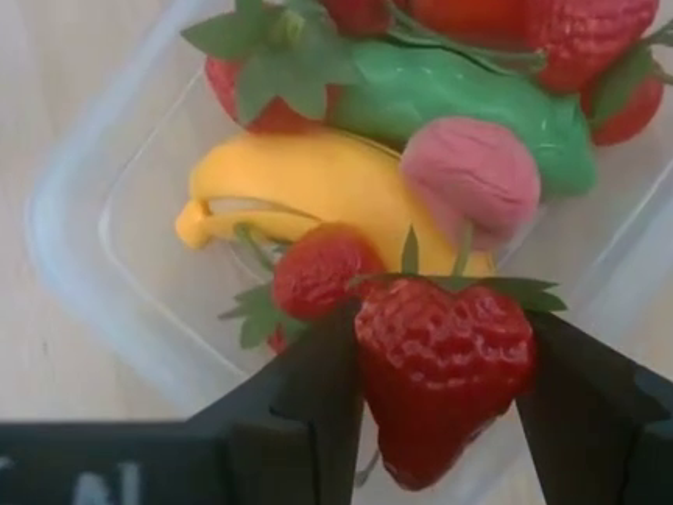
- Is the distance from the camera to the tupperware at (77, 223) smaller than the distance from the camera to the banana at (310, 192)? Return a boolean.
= false
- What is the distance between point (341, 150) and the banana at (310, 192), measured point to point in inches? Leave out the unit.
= 0.5
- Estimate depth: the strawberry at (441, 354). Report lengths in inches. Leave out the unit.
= 3.2
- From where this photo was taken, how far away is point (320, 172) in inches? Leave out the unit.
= 4.9
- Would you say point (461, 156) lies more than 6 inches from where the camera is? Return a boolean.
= false
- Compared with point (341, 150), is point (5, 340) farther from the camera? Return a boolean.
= true
